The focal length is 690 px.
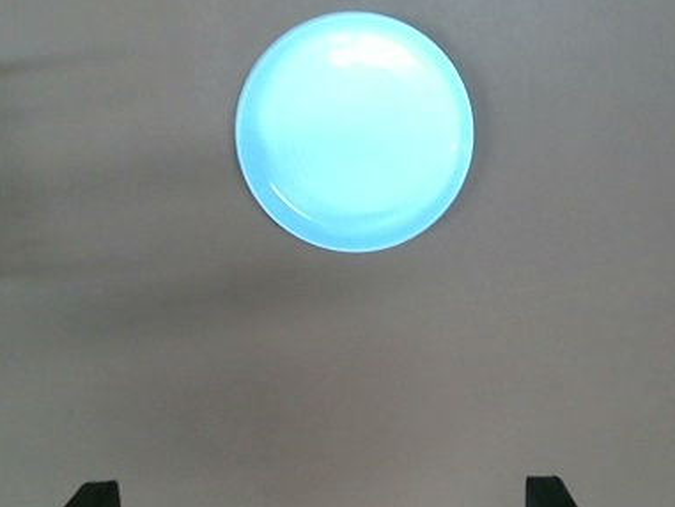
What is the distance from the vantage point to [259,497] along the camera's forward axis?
64.5 cm

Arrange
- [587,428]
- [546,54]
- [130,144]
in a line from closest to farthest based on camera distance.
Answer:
[546,54]
[130,144]
[587,428]

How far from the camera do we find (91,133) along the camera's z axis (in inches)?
22.06

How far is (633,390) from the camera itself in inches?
23.64

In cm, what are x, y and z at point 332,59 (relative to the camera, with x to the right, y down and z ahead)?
(-0.4, -15.2, 53.5)

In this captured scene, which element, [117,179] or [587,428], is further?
[587,428]

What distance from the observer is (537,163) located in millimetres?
551

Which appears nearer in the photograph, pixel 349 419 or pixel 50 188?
pixel 50 188

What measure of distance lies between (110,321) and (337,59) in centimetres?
29.6

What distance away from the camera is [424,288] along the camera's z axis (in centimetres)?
58.4

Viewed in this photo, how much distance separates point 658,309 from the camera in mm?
579

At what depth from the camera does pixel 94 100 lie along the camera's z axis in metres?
0.55

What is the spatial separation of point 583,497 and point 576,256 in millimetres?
235

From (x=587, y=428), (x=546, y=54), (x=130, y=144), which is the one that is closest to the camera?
(x=546, y=54)

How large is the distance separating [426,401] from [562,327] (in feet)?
0.45

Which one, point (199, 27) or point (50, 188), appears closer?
point (199, 27)

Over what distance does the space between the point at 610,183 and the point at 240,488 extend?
42.7 centimetres

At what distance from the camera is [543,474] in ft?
2.06

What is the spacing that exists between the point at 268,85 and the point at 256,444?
12.53 inches

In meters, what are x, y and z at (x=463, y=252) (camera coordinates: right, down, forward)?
(0.106, -0.001, 0.574)

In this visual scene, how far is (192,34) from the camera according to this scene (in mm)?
536

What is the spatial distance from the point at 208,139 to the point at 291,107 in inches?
2.86

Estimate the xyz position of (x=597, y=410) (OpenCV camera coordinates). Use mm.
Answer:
(234, 141, 607)
